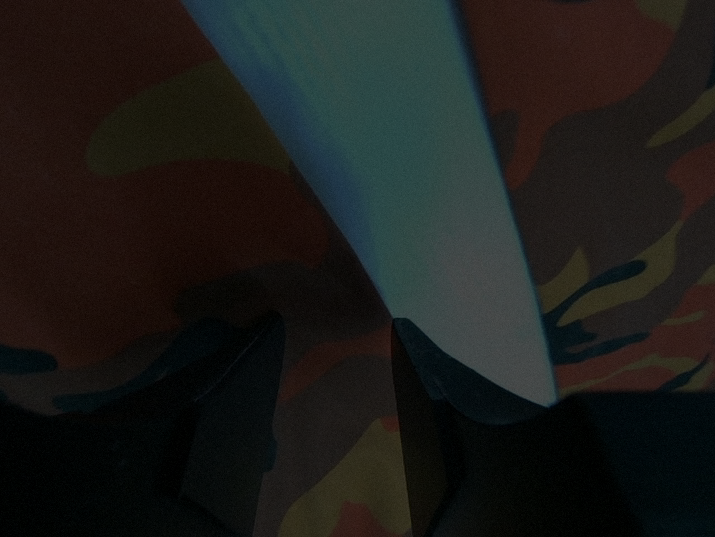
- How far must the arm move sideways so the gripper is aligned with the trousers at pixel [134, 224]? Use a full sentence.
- Measured left/right from the fingertips, the trousers at pixel [134, 224] sits 54 mm left.
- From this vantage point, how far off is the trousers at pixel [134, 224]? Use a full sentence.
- Along the camera's viewing axis, the trousers at pixel [134, 224] is 118 mm out.
